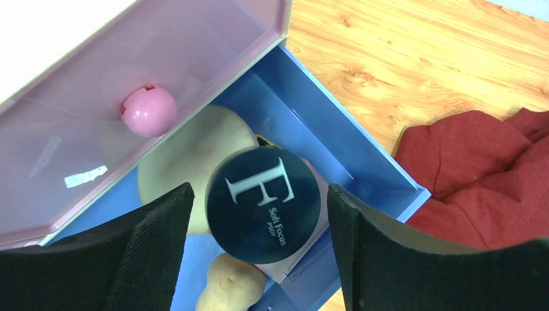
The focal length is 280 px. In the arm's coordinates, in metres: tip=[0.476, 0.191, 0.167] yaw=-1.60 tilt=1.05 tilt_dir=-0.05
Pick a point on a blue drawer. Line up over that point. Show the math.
Blue drawer: at (279, 98)
Going straight down, the gripper lands at: (261, 197)
Error right in the image ≈ 0.013 m
Error up in the image ≈ 0.074 m
Image right, in the arm's axes = (cos(yaw), sin(yaw)) = (cos(-1.60), sin(-1.60)) = (-0.029, -1.000)
Image up, in the arm's axes = (-sin(yaw), cos(yaw)) = (1.000, -0.029)
Move = error right * image right + error up * image up = 0.013 * (-0.029, -1.000) + 0.074 * (1.000, -0.029) = (0.074, -0.015) m
Goal = tip + move = (0.476, 0.191) + (0.074, -0.015) = (0.550, 0.176) m
Length of the move = sqrt(0.074^2 + (-0.015)^2) = 0.076 m
Lined up before moving (within 0.02 m)? 0.076 >= 0.02, so no
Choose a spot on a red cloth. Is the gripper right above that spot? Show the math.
Red cloth: at (475, 157)
Going straight down, the gripper lands at: (261, 197)
Error right in the image ≈ 0.229 m
Error up in the image ≈ 0.044 m
Image right, in the arm's axes = (cos(yaw), sin(yaw)) = (cos(-1.60), sin(-1.60)) = (-0.029, -1.000)
Image up, in the arm's axes = (-sin(yaw), cos(yaw)) = (1.000, -0.029)
Move = error right * image right + error up * image up = 0.229 * (-0.029, -1.000) + 0.044 * (1.000, -0.029) = (0.037, -0.230) m
Goal = tip + move = (0.476, 0.191) + (0.037, -0.230) = (0.513, -0.039) m
Length of the move = sqrt(0.037^2 + (-0.230)^2) = 0.233 m
Lined up (within 0.02 m)? 0.233 >= 0.02, so no
